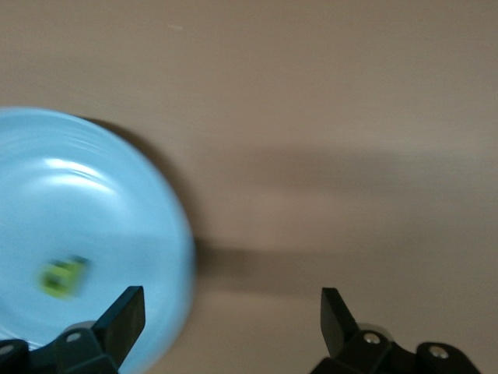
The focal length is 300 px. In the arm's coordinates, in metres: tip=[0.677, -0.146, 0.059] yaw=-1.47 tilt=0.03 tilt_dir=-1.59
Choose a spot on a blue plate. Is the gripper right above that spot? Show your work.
Blue plate: pixel (94, 225)
Spot straight below the gripper: (235, 266)
Error right in the picture ≈ -0.102 m
Error up in the picture ≈ 0.033 m
Picture right, in the arm's axes = (cos(yaw), sin(yaw)) = (cos(-1.47), sin(-1.47)) = (0.101, -0.995)
Picture up, in the arm's axes = (-sin(yaw), cos(yaw)) = (0.995, 0.101)
Move = error right * picture right + error up * picture up = -0.102 * (0.101, -0.995) + 0.033 * (0.995, 0.101) = (0.023, 0.105) m
Target = tip + move = (0.677, -0.146) + (0.023, 0.105) = (0.700, -0.041) m
Distance to move = sqrt(0.023^2 + 0.105^2) = 0.107 m
Lined up (within 0.02 m)? 0.107 >= 0.02, so no
